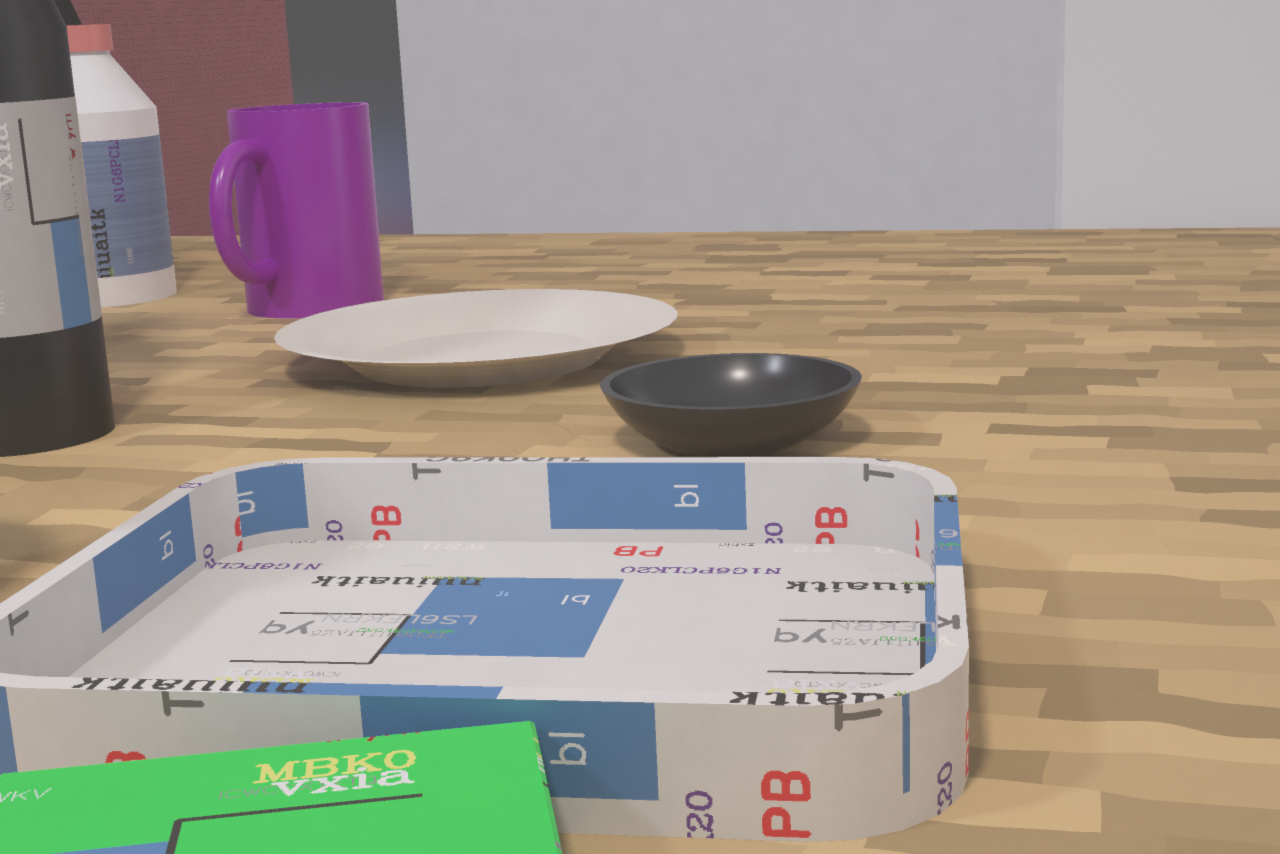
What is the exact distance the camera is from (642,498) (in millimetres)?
426

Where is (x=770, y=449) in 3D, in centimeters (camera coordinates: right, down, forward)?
(4.0, 0.7, 51.1)

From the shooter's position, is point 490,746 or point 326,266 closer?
point 490,746

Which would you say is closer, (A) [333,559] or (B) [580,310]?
(A) [333,559]

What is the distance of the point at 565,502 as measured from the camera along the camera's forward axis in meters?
0.430

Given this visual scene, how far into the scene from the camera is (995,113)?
169.5cm

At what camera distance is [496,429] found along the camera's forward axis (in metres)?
0.567

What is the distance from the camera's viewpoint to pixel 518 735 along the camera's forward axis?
27.4 cm

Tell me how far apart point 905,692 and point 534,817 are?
68 mm

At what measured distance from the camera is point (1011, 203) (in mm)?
1712

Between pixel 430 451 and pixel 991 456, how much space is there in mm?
177

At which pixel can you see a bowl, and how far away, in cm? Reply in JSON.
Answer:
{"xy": [731, 390], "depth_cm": 56.3}

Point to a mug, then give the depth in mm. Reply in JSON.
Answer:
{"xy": [299, 208], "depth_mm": 790}

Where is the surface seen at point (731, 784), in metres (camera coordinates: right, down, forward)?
(0.015, 0.059, 0.278)

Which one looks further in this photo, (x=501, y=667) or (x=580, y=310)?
(x=580, y=310)

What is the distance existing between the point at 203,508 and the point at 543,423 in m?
0.170

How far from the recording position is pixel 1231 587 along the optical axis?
0.387 meters

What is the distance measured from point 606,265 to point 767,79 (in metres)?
0.879

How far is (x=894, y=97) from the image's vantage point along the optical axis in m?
1.718
